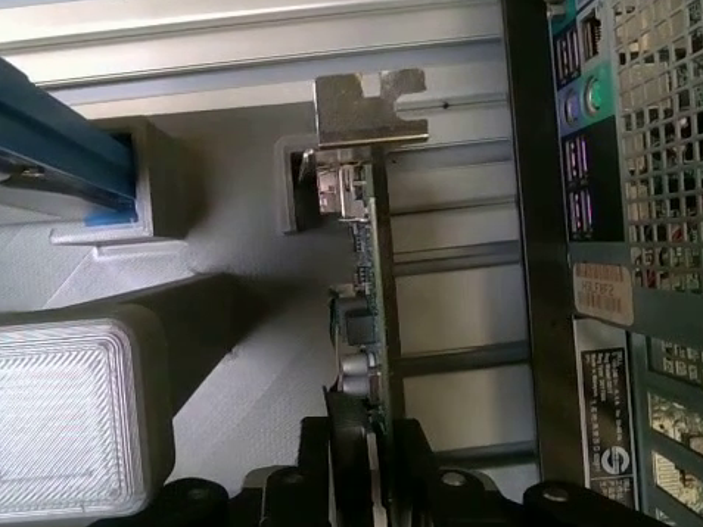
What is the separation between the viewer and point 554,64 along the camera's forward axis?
205 mm

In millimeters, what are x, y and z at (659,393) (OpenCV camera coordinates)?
(105, 45, 204)

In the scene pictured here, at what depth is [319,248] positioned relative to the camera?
22.1 centimetres

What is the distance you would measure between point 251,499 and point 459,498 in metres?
0.036

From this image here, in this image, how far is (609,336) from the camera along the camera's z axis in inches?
8.36

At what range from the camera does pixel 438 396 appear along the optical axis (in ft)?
0.748

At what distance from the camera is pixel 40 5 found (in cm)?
21.6

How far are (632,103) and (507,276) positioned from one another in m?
0.083

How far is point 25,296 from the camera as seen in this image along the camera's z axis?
0.211 meters

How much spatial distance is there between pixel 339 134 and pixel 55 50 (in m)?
0.150

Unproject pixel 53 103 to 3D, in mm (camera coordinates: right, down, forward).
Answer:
(-66, -35, 123)

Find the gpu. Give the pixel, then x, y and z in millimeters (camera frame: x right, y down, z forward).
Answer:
(373,268), at (5, 1, 146)

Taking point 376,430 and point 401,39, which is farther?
point 401,39

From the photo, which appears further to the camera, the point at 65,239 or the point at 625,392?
the point at 625,392

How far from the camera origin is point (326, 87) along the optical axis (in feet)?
0.443

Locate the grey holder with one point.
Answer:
(217, 326)

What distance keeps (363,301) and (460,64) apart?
118 mm

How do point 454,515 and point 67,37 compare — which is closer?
point 454,515

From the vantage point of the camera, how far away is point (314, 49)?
0.222 meters
